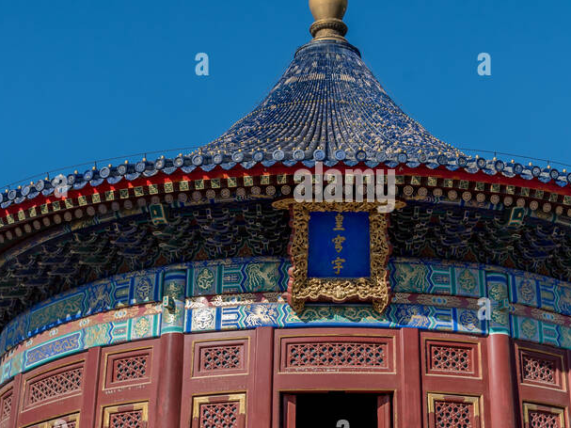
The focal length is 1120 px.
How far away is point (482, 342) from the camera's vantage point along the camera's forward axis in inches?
566

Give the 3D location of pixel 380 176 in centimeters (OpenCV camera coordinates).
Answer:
(115, -45, 1346)

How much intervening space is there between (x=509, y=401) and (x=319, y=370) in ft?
7.95

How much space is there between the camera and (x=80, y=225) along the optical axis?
1488cm

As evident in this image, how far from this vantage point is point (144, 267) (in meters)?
15.2

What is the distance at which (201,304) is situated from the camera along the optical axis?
576 inches

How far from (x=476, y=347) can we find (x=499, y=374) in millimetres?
494

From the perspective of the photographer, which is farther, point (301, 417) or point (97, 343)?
point (301, 417)

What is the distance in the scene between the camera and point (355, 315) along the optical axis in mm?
14244

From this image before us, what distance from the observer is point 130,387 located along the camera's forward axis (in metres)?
14.6

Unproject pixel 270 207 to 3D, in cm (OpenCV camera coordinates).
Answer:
(-19, -8, 1438)

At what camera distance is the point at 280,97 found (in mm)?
19925

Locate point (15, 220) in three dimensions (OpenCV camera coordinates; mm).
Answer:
(-3456, 86, 14554)

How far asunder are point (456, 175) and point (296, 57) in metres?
8.46

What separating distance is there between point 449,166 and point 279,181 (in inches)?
81.6

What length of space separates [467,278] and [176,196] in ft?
13.1

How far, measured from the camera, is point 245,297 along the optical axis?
14533 millimetres

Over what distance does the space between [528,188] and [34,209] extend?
20.4 ft

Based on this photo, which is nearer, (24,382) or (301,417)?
(24,382)

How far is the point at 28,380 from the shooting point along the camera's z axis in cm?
1605
